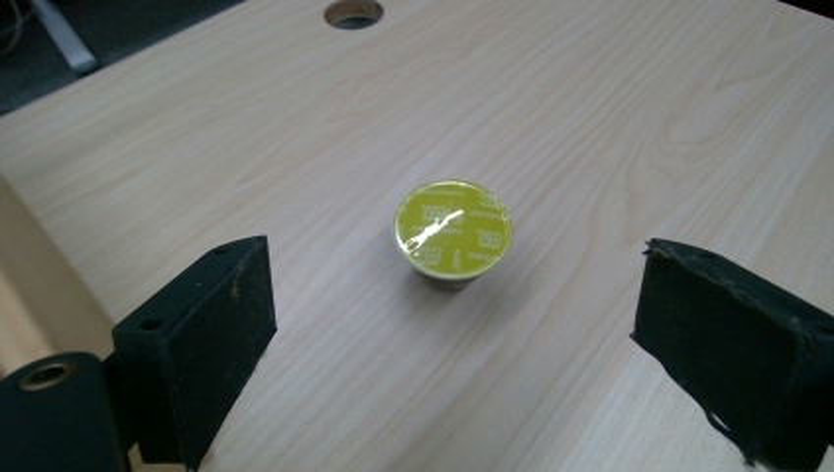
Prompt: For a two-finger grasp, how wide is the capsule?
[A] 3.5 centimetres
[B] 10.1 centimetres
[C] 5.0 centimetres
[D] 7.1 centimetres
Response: [C] 5.0 centimetres

